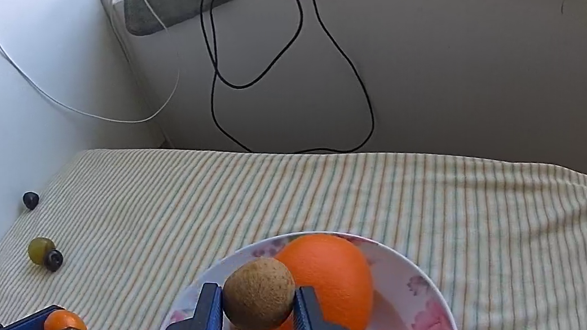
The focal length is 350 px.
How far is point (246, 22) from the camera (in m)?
0.448
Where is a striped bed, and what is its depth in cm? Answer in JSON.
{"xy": [534, 246], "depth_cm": 20.2}
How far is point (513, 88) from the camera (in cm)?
35.8
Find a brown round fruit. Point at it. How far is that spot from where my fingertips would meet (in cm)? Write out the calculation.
Where the fingertips would meet: pixel (257, 305), depth ≈ 12.9 cm
Brown round fruit: pixel (259, 295), depth ≈ 10.9 cm
Ahead = object depth − fingertip depth = 10.9 − 12.9 = -2.0 cm
Right of the fingertips ≈ 0.0 cm
Down from the fingertips ≈ -0.9 cm
Distance = √(ahead² + right² + down²) = √((-2.0)² + 0.0² + (-0.9)²) = 2.2 cm
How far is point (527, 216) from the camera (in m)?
0.219
